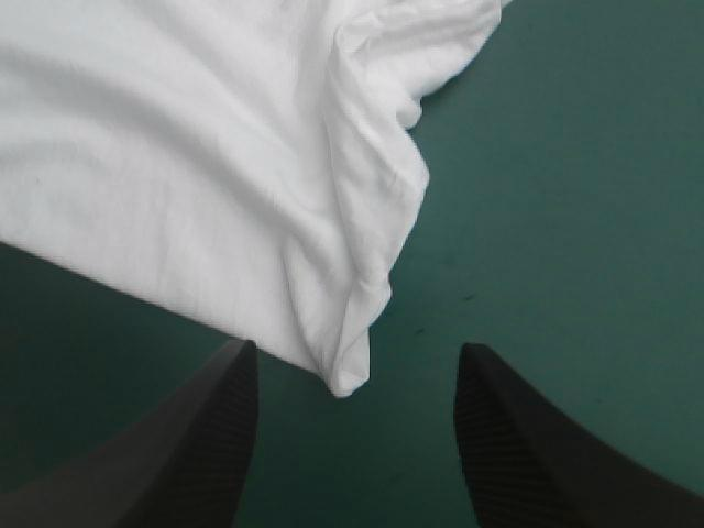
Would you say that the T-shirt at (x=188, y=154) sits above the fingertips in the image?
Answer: yes
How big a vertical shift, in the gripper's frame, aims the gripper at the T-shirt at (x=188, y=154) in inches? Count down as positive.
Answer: -0.5
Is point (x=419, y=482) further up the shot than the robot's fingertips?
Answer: no
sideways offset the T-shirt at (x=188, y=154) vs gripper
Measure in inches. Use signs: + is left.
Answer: +3.5
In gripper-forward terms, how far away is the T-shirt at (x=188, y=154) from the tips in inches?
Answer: 7.3
